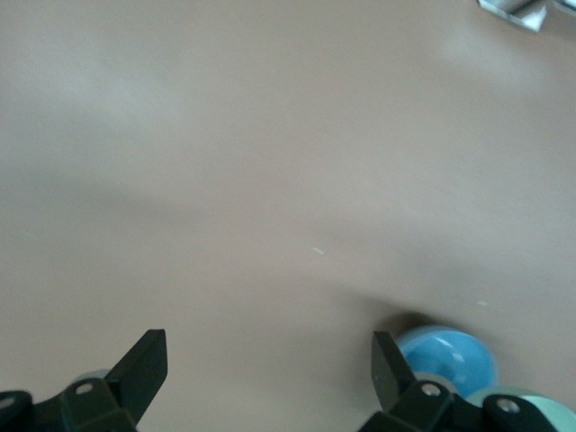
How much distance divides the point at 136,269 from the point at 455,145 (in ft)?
1.363

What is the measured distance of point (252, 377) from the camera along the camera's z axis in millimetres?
448

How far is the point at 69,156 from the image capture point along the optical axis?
38.9 centimetres

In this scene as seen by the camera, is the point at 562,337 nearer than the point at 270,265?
No

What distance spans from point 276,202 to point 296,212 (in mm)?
27

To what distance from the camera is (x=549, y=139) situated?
17.11 inches

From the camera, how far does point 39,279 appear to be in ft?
1.334

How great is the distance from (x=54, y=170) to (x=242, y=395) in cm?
35.5

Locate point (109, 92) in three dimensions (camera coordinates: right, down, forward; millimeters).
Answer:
(-201, -142, 384)

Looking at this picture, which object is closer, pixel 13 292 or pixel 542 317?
pixel 13 292

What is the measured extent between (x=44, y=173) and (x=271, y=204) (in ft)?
0.847

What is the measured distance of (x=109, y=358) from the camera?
1.404 feet

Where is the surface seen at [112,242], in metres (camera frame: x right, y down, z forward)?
(-0.209, 0.027, 0.408)

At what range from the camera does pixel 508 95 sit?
423 millimetres

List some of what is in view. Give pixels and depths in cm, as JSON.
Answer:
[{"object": "blue bowl", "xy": [448, 361], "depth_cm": 45.0}]

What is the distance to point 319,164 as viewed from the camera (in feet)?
1.362

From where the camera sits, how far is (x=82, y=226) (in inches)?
15.83

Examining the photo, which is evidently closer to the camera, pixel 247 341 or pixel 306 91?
pixel 306 91
